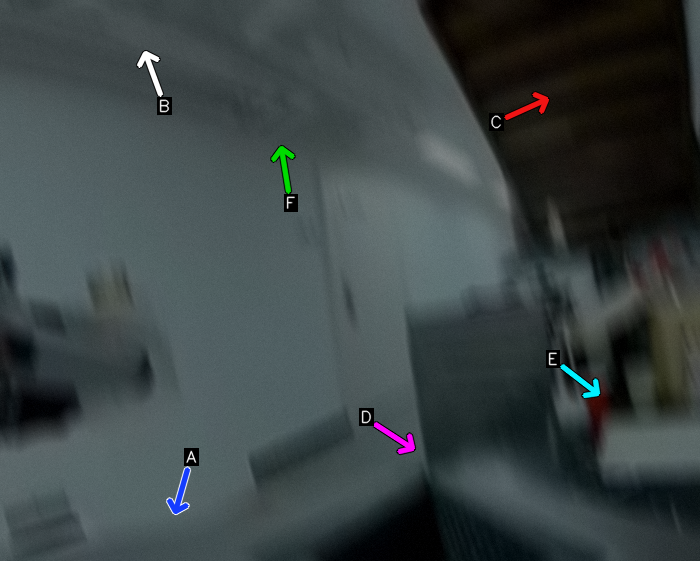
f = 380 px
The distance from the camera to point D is 2.36m.
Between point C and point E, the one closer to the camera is point E.
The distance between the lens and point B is 1.67m.
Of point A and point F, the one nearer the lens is point A.
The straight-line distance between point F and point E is 2.57m.
